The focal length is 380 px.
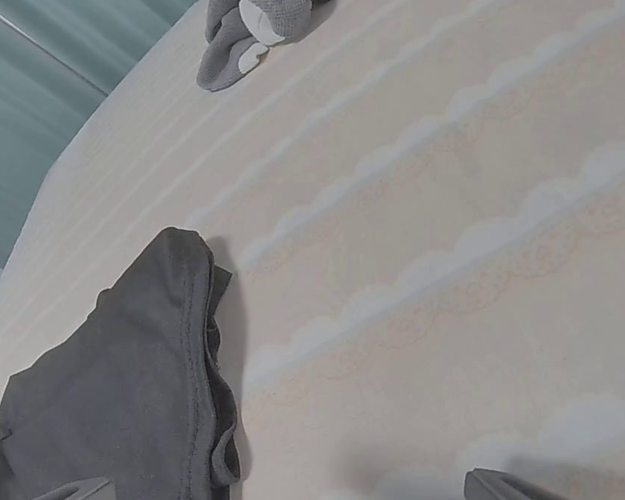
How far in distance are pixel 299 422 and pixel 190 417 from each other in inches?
2.16

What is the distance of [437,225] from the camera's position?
160 millimetres

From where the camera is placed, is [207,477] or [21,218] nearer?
[207,477]

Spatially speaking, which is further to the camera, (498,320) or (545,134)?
(545,134)

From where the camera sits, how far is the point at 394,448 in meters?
0.12

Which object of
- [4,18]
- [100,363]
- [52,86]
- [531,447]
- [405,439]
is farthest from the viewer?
[52,86]

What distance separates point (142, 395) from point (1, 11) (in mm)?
1818

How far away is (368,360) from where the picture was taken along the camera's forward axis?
0.15 m

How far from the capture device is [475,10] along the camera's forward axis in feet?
0.71

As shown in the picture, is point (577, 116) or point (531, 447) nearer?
point (531, 447)

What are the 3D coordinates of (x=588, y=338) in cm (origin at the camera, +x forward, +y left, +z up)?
(10.3, -8.5, -2.5)

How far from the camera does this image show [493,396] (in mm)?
112

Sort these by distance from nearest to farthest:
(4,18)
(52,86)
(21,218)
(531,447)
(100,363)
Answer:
(531,447) → (100,363) → (4,18) → (52,86) → (21,218)

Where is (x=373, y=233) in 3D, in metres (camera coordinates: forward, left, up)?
(0.179, -0.029, 0.008)

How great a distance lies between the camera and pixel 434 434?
0.381 ft

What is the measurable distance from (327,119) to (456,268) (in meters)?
0.15

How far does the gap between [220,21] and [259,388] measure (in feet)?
1.53

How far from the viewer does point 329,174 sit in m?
0.22

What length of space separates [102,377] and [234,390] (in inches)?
4.43

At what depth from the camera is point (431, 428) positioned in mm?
118

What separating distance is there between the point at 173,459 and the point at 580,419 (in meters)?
0.17

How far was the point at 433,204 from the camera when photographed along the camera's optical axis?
16.6cm

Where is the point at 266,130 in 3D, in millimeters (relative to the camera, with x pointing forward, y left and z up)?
(295, 35, 93)
